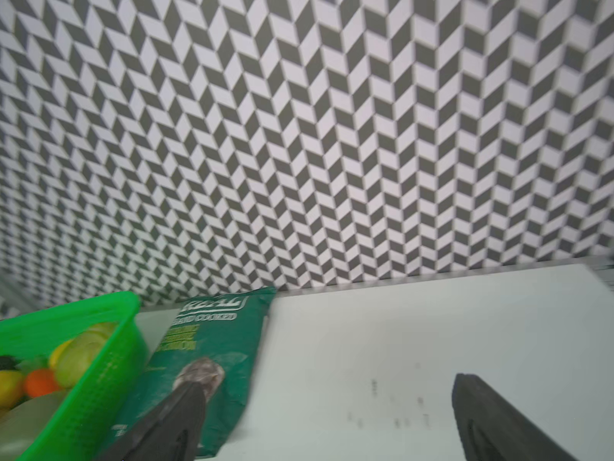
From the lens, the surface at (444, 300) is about 38 cm away.
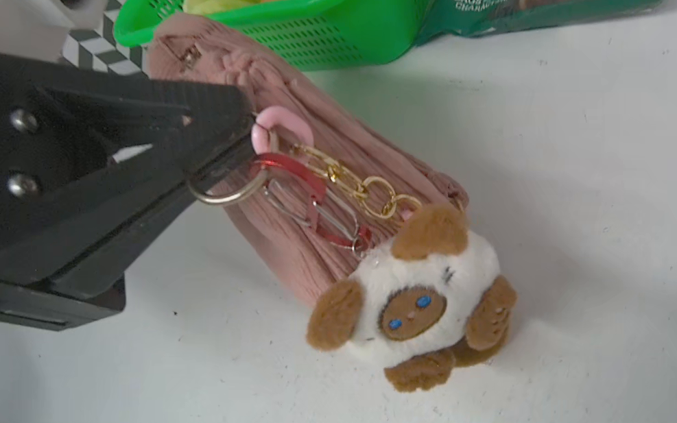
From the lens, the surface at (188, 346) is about 36 cm away.
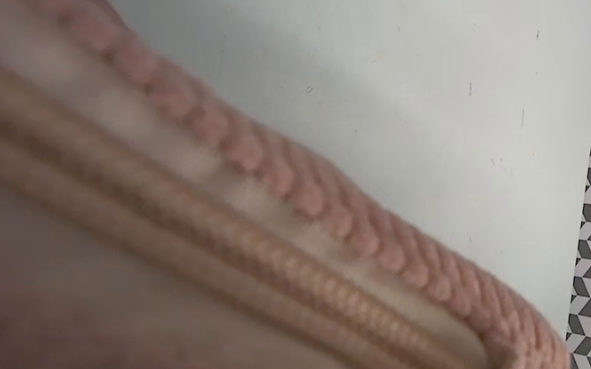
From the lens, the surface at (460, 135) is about 39 cm away.
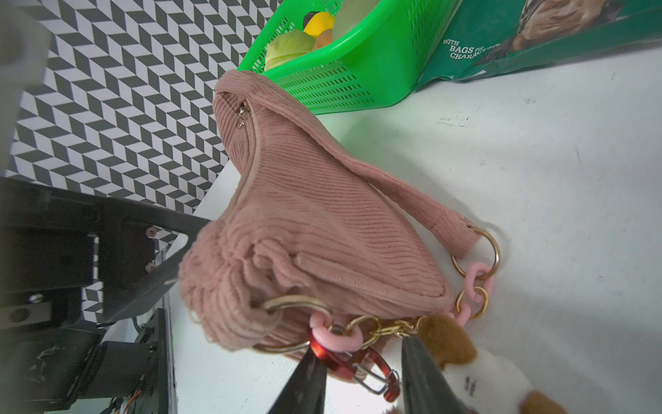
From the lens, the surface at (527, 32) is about 17 cm away.
